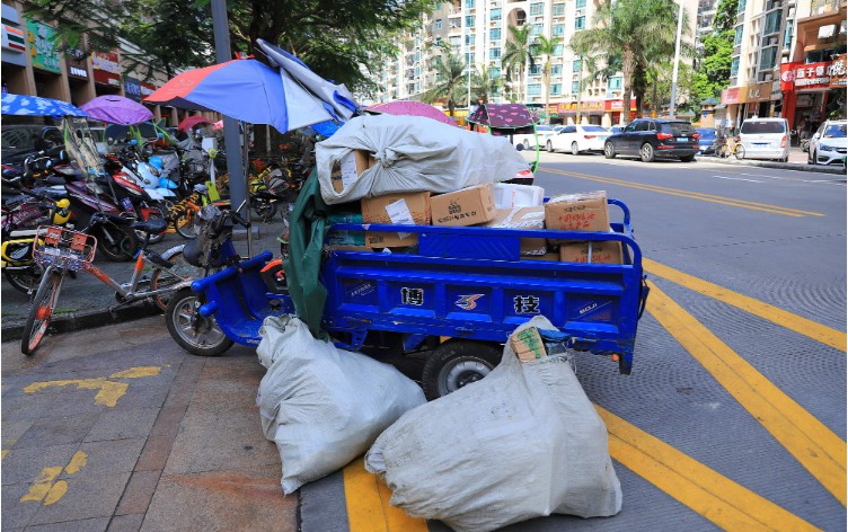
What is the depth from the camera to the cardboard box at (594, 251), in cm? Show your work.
Edge pixels: (559, 252), (622, 252)
Real size parallel to the image plane ≈ 36.2 cm
Size in the image = 622 - 559 = 63 px
Focal length ≈ 590 px
Depth = focal length · real size / size in the image = 590 · 36.2 / 63 = 339.0 cm
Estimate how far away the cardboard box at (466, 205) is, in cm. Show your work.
Edge pixels: (430, 210), (494, 202)
Real size parallel to the image plane ≈ 38.3 cm
Size in the image = √((494 - 430)² + (210 - 202)²) = 64 px
Depth = focal length · real size / size in the image = 590 · 38.3 / 64 = 353.1 cm
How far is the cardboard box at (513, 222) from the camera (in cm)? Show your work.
Edge pixels: (488, 225), (544, 225)
Real size parallel to the image plane ≈ 34.2 cm
Size in the image = 544 - 488 = 56 px
Depth = focal length · real size / size in the image = 590 · 34.2 / 56 = 360.3 cm
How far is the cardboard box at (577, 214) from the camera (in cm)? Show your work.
Edge pixels: (544, 217), (608, 210)
Real size parallel to the image plane ≈ 36.6 cm
Size in the image = √((608 - 544)² + (217 - 210)²) = 64 px
Depth = focal length · real size / size in the image = 590 · 36.6 / 64 = 337.4 cm
